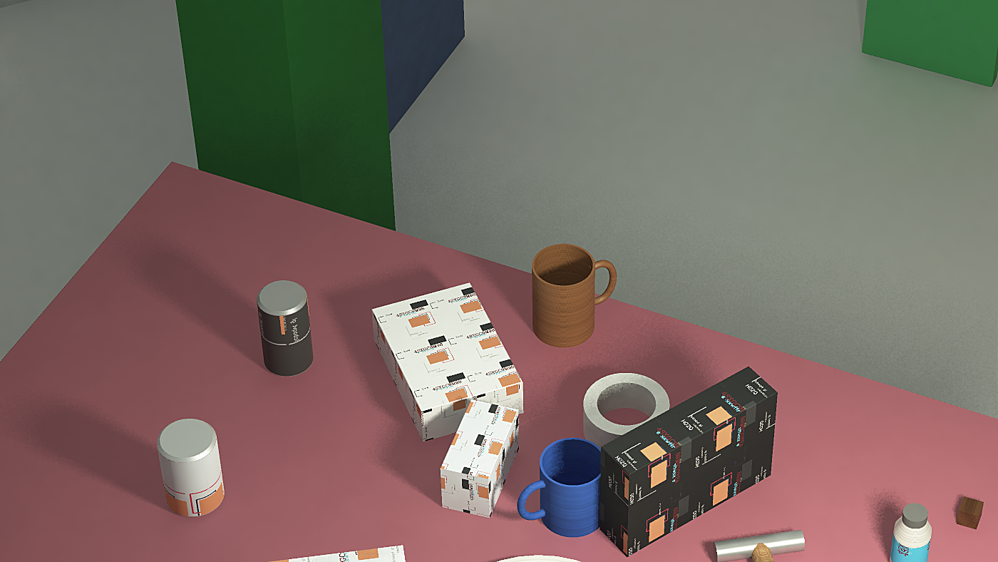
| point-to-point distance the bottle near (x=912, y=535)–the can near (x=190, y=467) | 2.9 feet |
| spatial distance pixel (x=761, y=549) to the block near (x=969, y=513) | 0.9 feet |
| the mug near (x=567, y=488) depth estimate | 10.0 feet |
